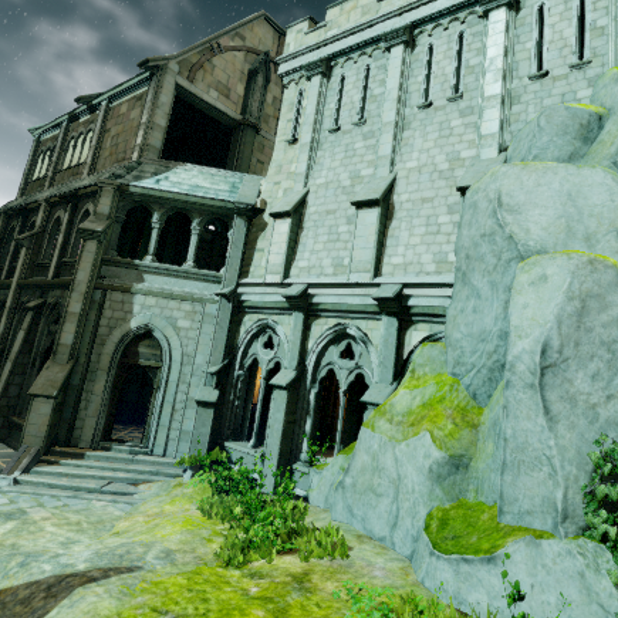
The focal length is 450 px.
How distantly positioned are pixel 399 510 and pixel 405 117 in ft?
34.5

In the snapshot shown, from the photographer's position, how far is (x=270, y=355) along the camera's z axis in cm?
1494

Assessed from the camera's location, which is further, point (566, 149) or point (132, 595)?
point (566, 149)

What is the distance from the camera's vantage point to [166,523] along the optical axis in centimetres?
1019

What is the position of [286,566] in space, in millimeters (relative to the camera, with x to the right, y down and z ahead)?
(-314, 4062, 7840)

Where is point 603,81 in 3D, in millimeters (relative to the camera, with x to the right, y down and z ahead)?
(6569, -5075, 9126)

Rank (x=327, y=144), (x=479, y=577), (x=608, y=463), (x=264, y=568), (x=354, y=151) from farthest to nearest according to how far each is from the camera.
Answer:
(x=327, y=144) → (x=354, y=151) → (x=264, y=568) → (x=479, y=577) → (x=608, y=463)

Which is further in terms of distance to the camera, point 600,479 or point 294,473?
point 294,473

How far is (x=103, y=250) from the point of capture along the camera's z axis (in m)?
15.8

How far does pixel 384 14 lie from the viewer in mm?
13825

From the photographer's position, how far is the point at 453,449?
829 centimetres

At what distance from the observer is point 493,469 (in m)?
7.78

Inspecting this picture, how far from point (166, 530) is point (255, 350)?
6557 millimetres

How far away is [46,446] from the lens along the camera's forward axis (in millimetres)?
14780

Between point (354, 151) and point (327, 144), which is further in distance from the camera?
point (327, 144)

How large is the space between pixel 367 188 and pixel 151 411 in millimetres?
9906

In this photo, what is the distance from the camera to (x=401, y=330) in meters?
11.6

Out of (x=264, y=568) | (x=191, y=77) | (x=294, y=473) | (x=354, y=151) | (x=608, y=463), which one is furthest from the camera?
(x=191, y=77)

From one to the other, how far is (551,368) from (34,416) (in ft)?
47.0

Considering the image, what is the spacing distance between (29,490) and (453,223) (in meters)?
12.9

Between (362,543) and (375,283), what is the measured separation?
5886 millimetres

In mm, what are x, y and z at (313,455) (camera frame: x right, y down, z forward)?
(190, 4018, 13310)

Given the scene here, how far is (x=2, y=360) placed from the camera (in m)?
18.7
